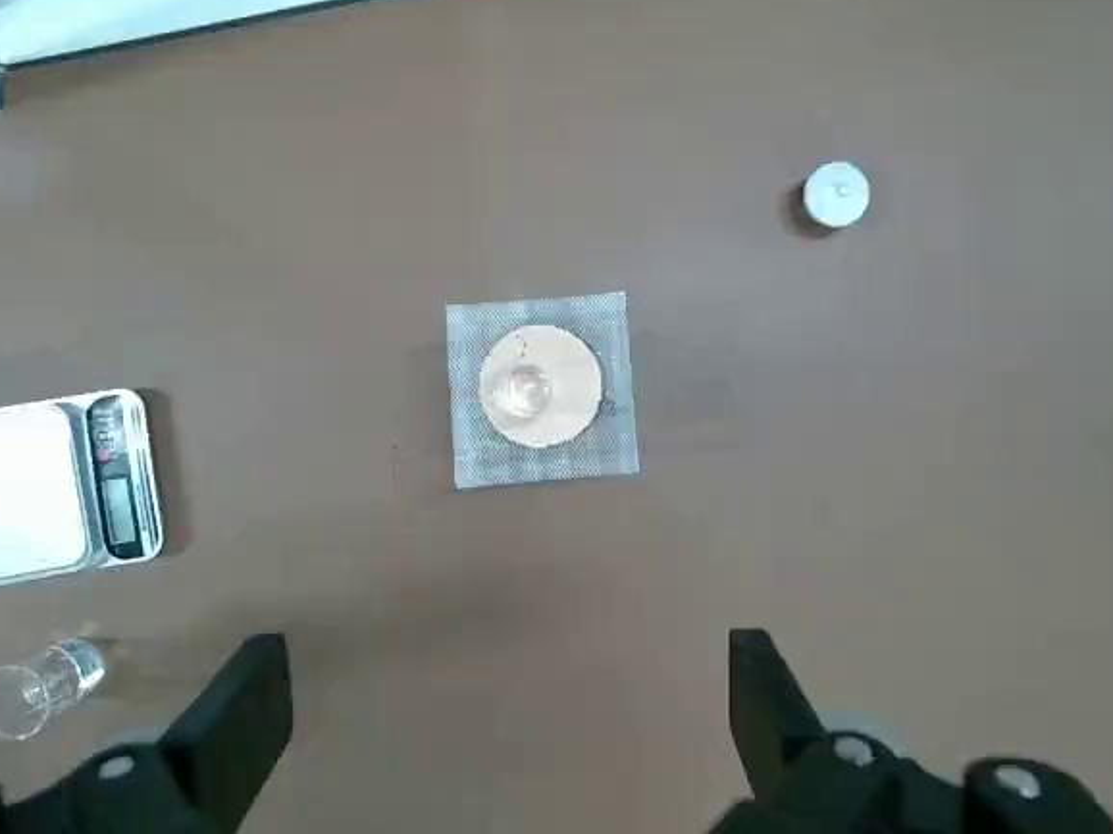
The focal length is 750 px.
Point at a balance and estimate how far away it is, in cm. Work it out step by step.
Position in the image: (47, 482)
Endpoints: (26, 405), (54, 574)
Size in pixels = √((54 - 26)² + (574 - 405)²) = 171 px
Real size ≈ 14.4 cm
Depth = focal length × real size / size in pixels = 750 × 14.4 / 171 = 63.2 cm
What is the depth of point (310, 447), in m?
0.645
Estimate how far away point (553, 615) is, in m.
0.634
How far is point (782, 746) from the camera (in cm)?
10.6
